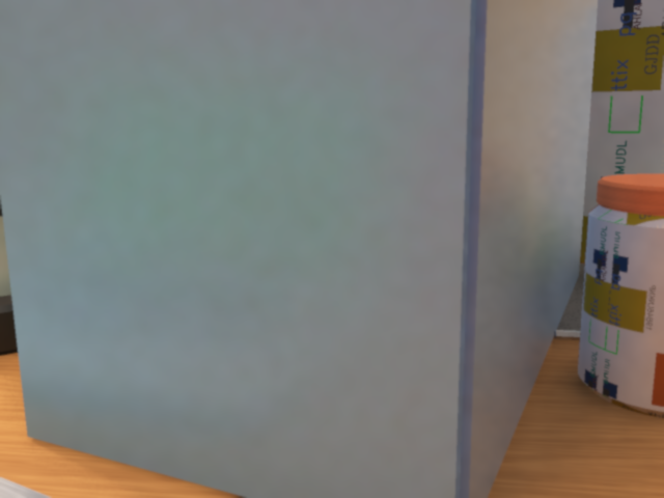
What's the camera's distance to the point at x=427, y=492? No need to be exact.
roughly 240mm
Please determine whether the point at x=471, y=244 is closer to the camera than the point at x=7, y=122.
yes
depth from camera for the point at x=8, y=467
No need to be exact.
roughly 306mm
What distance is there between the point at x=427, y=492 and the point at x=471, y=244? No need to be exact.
roughly 93mm
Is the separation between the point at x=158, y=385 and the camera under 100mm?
no
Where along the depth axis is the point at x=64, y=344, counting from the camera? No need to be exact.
roughly 308mm
